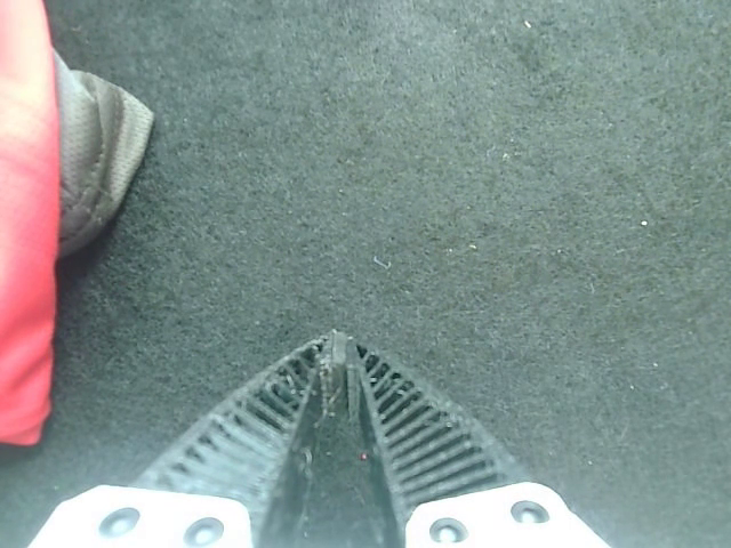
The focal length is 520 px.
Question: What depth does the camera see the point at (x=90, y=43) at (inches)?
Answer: 6.4

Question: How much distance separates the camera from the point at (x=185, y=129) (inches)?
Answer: 6.3

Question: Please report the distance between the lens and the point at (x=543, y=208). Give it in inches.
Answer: 5.9

